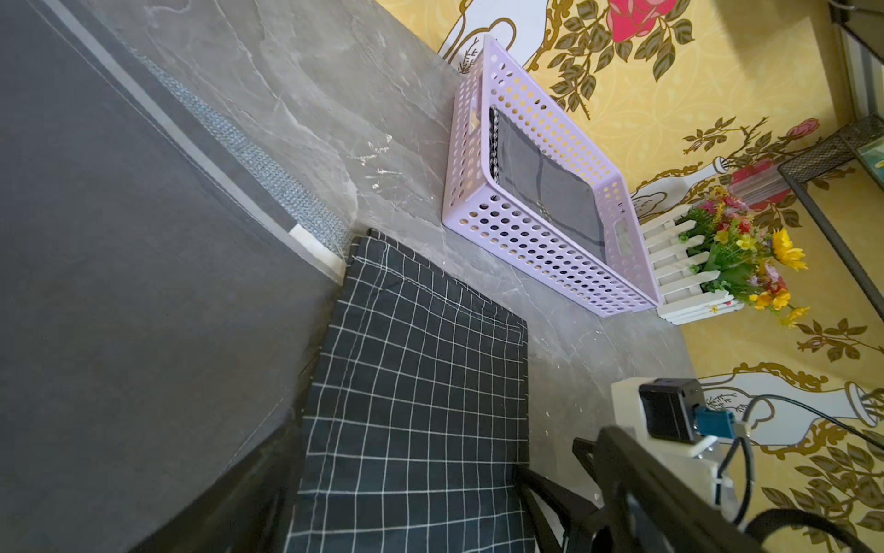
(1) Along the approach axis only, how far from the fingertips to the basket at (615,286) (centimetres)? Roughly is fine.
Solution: Close to 28 cm.
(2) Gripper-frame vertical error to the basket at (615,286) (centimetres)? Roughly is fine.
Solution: It's 11 cm down.
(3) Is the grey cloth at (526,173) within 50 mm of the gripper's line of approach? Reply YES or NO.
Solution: NO
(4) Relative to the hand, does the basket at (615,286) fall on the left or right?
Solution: right
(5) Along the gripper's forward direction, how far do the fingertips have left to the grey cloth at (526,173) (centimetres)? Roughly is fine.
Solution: Around 37 cm forward.
